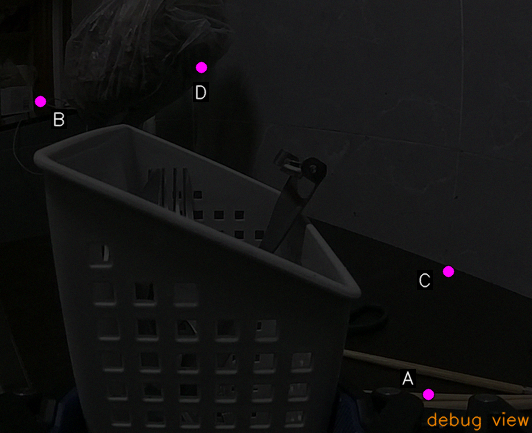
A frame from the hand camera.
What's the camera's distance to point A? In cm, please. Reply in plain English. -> It's about 27.5 cm away.
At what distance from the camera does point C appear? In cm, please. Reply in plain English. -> The depth is 51.9 cm.
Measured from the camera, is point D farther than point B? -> no
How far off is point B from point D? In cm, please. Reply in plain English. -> Somewhere around 136.2 cm.
